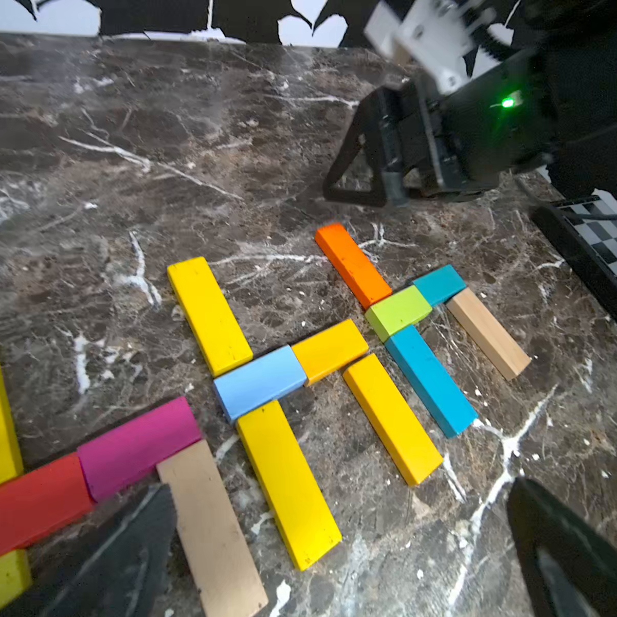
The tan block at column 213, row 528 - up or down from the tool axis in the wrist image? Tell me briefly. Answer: Down in the wrist-cam view.
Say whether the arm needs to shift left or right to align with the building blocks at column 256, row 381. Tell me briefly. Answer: Easy: left.
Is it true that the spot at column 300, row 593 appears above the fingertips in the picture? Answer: No.
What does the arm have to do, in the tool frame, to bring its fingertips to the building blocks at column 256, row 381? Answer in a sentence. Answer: Shift 2.2 inches to the left, 2.8 inches down and 5.2 inches forward.
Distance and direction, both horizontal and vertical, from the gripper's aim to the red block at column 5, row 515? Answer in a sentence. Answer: Move 6.4 inches to the left and 3.1 inches down to align with the red block at column 5, row 515.
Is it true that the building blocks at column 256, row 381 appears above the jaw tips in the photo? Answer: Yes.
